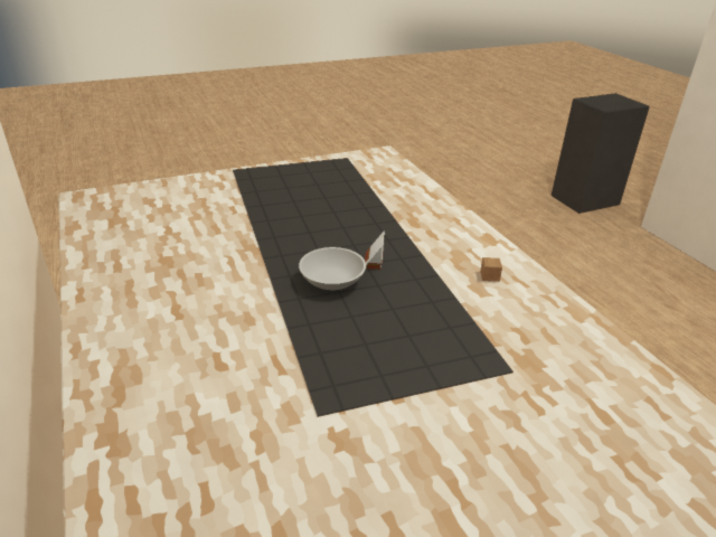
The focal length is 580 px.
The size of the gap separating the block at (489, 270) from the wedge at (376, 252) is 15 cm.
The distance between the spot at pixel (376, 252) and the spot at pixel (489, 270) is 17 cm.
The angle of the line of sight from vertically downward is 57 degrees.
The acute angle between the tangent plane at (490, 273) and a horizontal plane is 89 degrees.
